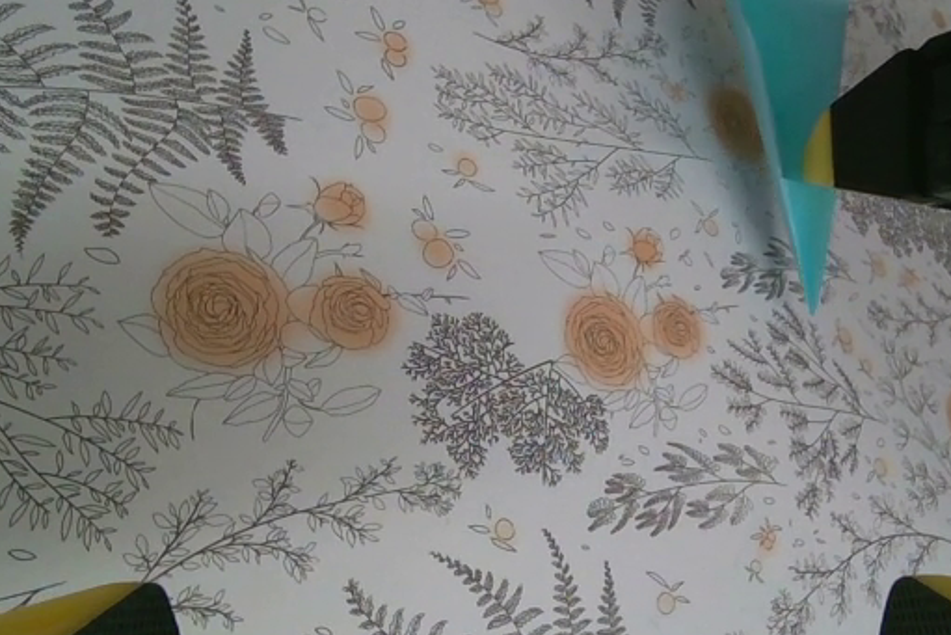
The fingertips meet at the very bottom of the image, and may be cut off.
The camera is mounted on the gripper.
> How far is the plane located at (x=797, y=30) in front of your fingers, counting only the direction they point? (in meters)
0.298 m.
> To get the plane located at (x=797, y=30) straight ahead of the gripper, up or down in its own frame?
Up.
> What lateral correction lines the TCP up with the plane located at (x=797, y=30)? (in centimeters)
Right by 13.0 cm.
